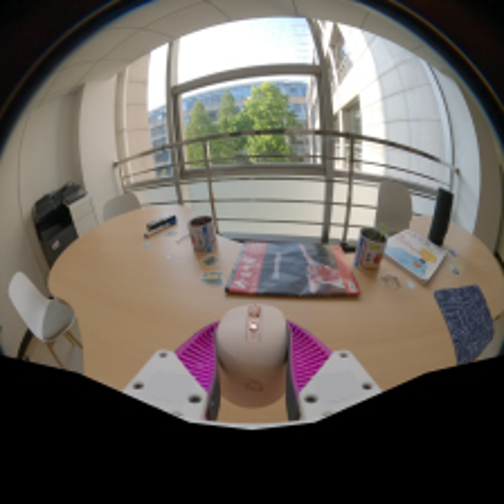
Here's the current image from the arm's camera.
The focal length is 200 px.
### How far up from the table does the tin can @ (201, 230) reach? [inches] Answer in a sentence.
The tin can @ (201, 230) stands 3.2in high.

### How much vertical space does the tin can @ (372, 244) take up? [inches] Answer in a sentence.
The tin can @ (372, 244) rises 3.3in from the table.

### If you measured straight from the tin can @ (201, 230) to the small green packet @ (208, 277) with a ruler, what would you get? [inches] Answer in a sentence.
A string stretched from the tin can @ (201, 230) to the small green packet @ (208, 277) would measure 5.4in.

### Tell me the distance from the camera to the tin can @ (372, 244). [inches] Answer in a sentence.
Relative to the camera, the tin can @ (372, 244) sits at a depth of 14.9in.

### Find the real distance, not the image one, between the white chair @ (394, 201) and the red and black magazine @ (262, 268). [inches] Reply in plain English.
Straight-line distance, the white chair @ (394, 201) to the red and black magazine @ (262, 268): 49.4in.

